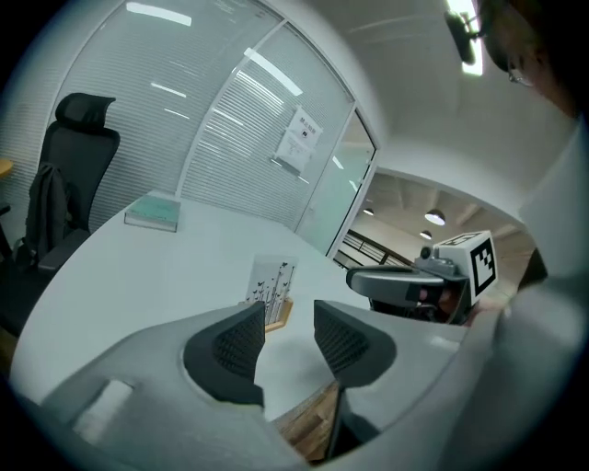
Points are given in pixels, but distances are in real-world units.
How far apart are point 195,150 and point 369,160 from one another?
2.20 m

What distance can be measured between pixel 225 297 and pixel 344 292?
43.3cm

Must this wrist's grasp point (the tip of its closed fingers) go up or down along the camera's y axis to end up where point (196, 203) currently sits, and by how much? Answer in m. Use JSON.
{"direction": "up", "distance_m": 0.235}

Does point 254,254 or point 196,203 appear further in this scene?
point 196,203

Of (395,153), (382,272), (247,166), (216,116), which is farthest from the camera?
(395,153)

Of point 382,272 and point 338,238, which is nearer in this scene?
point 382,272

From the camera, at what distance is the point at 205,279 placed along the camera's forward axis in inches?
10.91

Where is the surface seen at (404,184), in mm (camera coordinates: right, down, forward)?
(3440, -1532, 3479)

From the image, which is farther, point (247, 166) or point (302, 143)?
point (302, 143)

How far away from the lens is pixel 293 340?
0.746ft

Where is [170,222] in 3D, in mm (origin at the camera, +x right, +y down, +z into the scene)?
(-390, -38, 360)

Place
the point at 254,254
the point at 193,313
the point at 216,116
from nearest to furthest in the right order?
the point at 193,313 < the point at 254,254 < the point at 216,116

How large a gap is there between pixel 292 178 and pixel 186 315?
1.15 m

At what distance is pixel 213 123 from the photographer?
0.64 meters

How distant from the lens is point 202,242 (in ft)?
1.33

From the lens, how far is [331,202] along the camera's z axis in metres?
1.67

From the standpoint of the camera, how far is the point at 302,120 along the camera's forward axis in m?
0.94

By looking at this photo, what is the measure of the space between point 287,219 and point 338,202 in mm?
821

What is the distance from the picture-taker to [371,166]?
6.005 feet

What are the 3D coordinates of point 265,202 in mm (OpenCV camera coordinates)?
(-219, -251, 1089)

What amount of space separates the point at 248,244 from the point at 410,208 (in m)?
5.30

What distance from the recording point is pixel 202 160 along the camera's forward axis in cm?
69.8

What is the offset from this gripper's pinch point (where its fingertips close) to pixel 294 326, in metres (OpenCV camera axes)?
(-0.003, 0.144, 0.156)

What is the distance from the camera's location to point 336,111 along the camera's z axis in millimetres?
1069

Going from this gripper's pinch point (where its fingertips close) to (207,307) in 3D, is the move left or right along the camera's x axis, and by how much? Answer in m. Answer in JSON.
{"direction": "left", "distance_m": 0.166}

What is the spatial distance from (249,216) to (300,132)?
79.2cm

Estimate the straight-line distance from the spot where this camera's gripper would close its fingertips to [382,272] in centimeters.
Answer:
8.9
